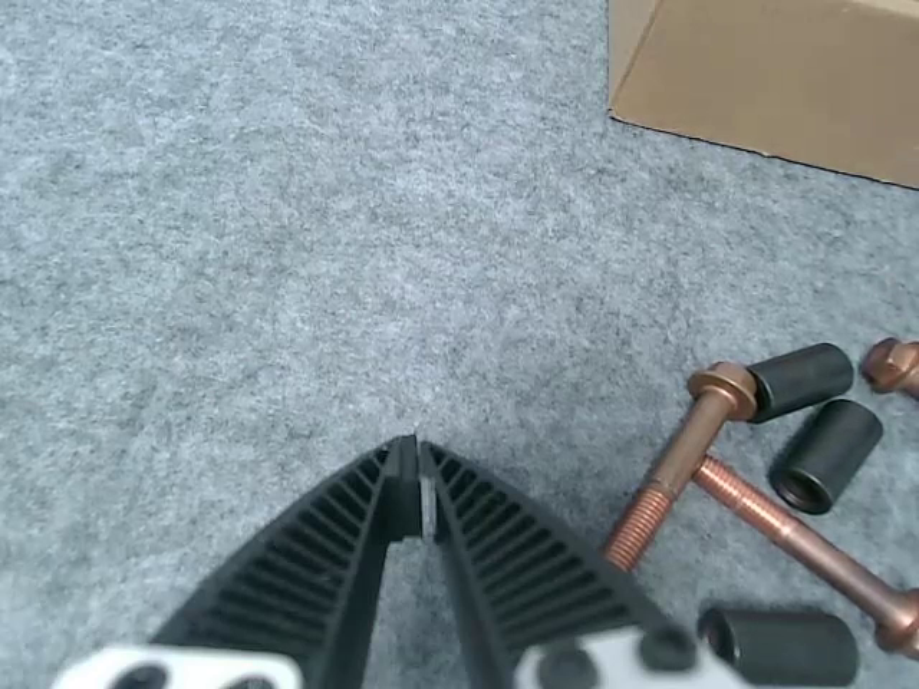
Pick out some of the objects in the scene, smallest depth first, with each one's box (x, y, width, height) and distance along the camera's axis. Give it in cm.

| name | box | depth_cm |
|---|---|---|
| copper bolt | [694, 456, 225, 204] | 17.2 |
| copper bolt | [605, 362, 152, 209] | 19.3 |
| copper bolt | [863, 337, 56, 62] | 20.7 |
| brown cardboard box | [609, 0, 310, 188] | 22.8 |

